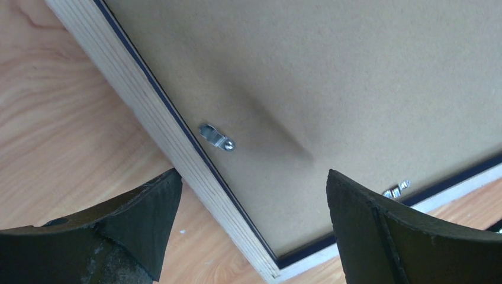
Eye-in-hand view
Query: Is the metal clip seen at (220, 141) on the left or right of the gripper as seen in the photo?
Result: left
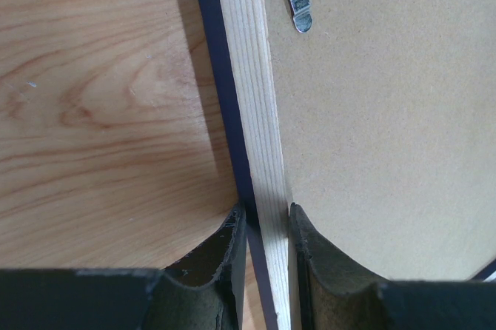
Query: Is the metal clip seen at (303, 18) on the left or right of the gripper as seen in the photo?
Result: right
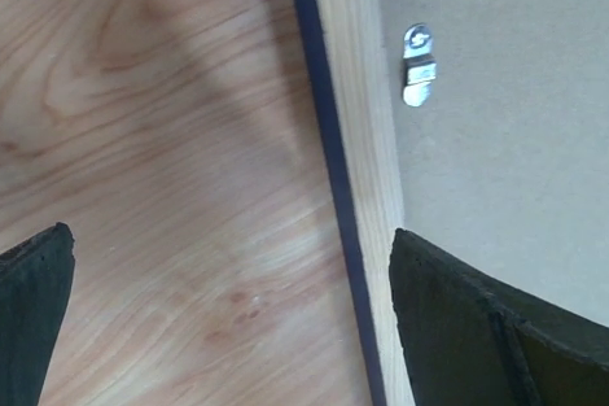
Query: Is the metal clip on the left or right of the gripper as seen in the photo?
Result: right
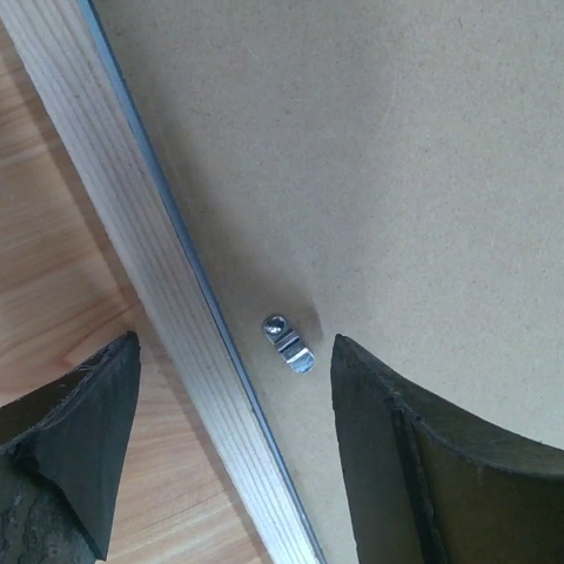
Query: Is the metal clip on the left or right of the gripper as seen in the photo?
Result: right
